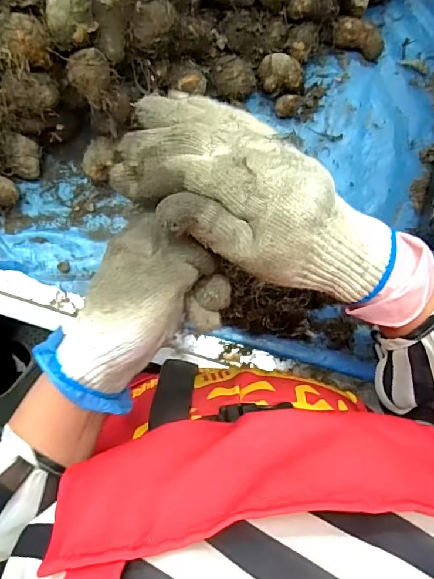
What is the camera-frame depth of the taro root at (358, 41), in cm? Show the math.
Edges: (333, 26), (383, 47)
Physical size across the view ≈ 6.5 cm
Apparent size = √((383 − 333)² + (47 − 26)²) = 54 px
Focal length ≈ 450 px
Depth = focal length × physical size / apparent size = 450 × 6.5 / 54 = 54.2 cm
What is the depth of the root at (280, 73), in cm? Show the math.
Edges: (256, 73), (303, 73)
Physical size across the view ≈ 5.4 cm
Apparent size = 303 − 256 = 47 px
Depth = focal length × physical size / apparent size = 450 × 5.4 / 47 = 51.7 cm
